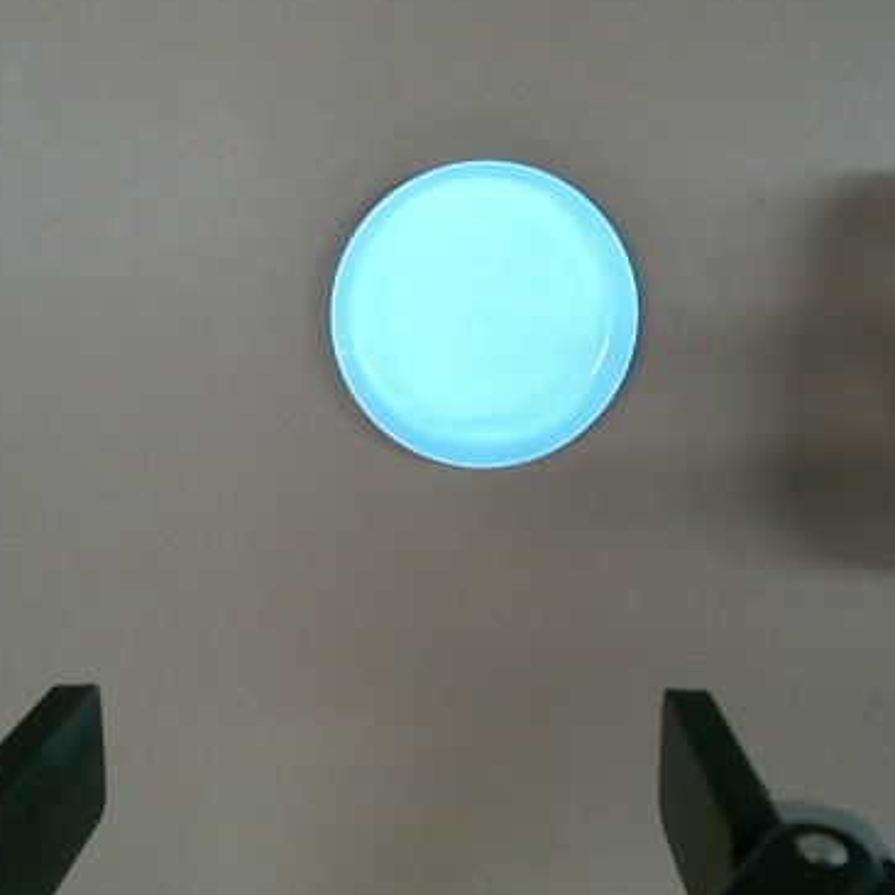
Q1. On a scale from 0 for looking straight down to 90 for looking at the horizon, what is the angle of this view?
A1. Roughly 12 deg

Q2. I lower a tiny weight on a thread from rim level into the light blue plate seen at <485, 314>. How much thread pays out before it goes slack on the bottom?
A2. Roughly 1.0 centimeters

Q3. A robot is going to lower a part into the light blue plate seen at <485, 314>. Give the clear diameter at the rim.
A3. Roughly 17.1 centimeters

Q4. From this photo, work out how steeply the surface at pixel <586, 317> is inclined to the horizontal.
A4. Roughly 9 deg

